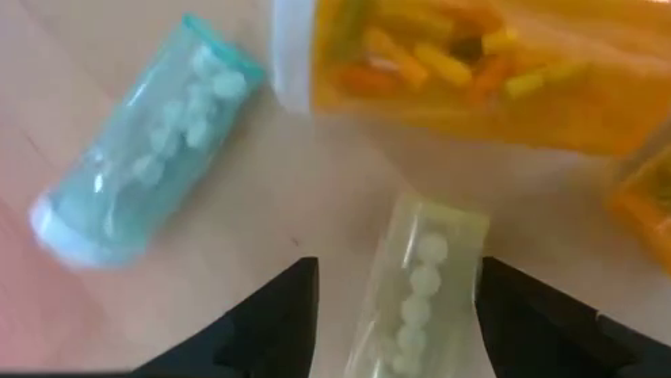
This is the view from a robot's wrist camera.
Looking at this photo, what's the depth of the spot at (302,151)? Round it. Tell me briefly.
12 cm or so.

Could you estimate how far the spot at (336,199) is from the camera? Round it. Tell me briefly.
Around 11 cm.

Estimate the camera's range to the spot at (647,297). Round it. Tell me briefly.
Roughly 10 cm from the viewpoint.

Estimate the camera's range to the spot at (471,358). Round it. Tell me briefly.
Its depth is about 11 cm.

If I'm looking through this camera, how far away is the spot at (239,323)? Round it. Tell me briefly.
The spot at (239,323) sits about 7 cm away.

